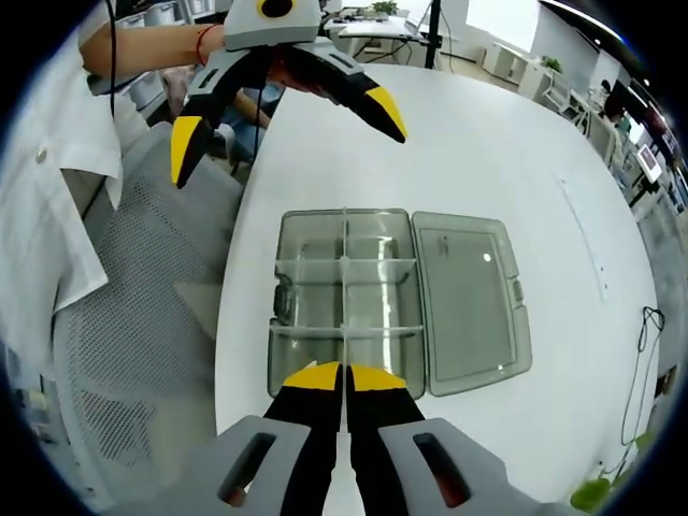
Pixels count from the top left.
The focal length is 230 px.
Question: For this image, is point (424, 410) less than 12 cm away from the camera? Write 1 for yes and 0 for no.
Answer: 0

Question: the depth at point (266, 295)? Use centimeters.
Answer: 22.0 cm.

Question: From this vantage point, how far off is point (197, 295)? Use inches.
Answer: 8.8 in.

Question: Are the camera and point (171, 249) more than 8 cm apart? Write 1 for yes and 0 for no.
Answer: 1

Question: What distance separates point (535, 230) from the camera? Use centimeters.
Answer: 23.9 cm.

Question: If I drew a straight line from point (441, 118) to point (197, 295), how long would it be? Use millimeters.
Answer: 489 mm.

